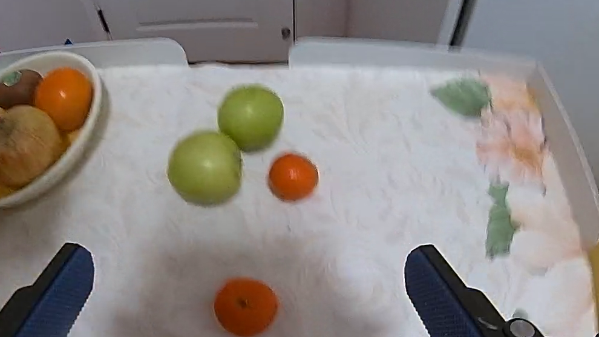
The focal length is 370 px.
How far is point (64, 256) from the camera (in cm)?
9.3
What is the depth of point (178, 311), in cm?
22.8
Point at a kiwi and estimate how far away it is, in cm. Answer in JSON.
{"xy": [17, 88], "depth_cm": 32.9}
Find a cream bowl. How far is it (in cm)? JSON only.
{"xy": [91, 124], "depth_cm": 29.6}
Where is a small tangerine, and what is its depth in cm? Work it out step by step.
Position in the image: (292, 177)
Edge pixels: (268, 170), (316, 186)
Apparent size = sqrt((316 - 268)^2 + (186 - 170)^2) = 51 px
Actual size: about 3.6 cm
Depth = focal length * actual size / apparent size = 370 * 3.6 / 51 = 26.1 cm
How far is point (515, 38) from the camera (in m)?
0.354
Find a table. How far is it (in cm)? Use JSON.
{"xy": [366, 336], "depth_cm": 20.5}
